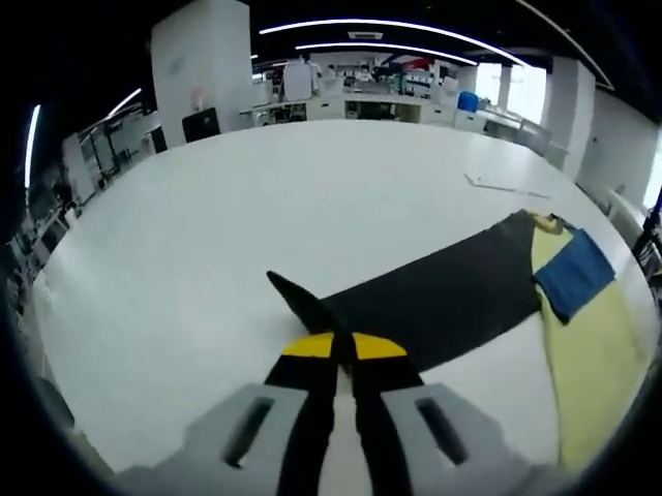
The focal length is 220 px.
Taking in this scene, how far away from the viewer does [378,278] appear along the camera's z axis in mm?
230

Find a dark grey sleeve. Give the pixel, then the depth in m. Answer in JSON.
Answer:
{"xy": [434, 300], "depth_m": 0.205}

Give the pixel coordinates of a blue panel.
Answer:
(573, 274)

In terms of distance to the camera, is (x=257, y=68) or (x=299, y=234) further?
(x=257, y=68)

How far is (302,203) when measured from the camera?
345 mm

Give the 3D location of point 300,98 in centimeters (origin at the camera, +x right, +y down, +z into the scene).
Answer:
(-38.3, -142.7, 175.0)

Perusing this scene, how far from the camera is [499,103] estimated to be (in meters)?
3.691

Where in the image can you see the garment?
(595,351)

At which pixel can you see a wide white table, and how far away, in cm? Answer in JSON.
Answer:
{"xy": [207, 207], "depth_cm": 36.0}

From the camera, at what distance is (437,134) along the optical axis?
2.293 feet

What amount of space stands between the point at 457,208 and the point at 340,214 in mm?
197

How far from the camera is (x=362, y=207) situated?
0.330 meters

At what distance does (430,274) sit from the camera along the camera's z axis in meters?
0.230

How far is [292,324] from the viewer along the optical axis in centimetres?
19.3

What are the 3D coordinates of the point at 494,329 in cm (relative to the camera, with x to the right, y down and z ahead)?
(15.7, 8.3, 17.1)

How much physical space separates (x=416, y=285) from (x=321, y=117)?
2.114m

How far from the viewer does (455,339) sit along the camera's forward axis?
0.171 m

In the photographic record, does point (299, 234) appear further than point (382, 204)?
No

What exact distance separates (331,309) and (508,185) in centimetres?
50.7

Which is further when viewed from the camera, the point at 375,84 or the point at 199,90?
the point at 375,84

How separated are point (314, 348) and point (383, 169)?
1.341 feet
